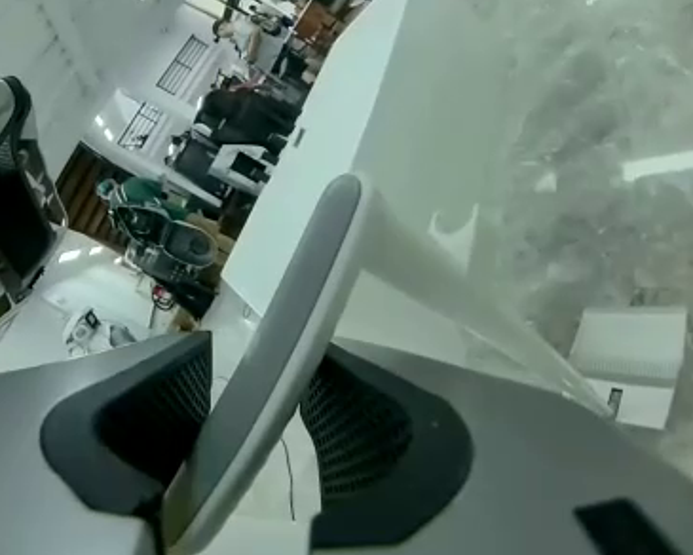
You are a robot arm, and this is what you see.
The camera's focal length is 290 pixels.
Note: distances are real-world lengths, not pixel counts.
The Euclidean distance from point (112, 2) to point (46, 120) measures 1.66 m.
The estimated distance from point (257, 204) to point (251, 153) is 2.34 m.
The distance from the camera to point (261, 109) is 1.38 m.
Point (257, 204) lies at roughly 1.20 m from the camera.
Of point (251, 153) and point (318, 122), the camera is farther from point (251, 153).
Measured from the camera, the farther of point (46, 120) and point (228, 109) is point (46, 120).
